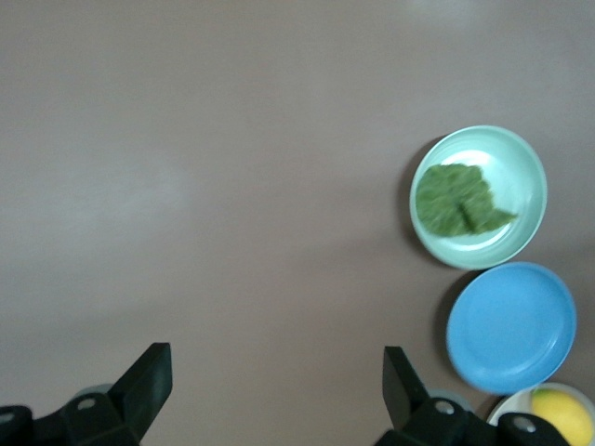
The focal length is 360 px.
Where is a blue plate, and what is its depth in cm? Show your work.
Location: (511, 329)
Endpoints: (448, 349), (574, 306)
Apparent size = √((574 - 448)² + (349 - 306)²) = 133 px
Actual size ≈ 19.5 cm
Depth = focal length × actual size / apparent size = 360 × 19.5 / 133 = 52.8 cm
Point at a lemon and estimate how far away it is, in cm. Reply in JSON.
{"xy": [556, 406], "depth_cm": 51.7}
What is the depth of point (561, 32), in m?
0.511
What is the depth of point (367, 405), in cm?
55.0
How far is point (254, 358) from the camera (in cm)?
52.7
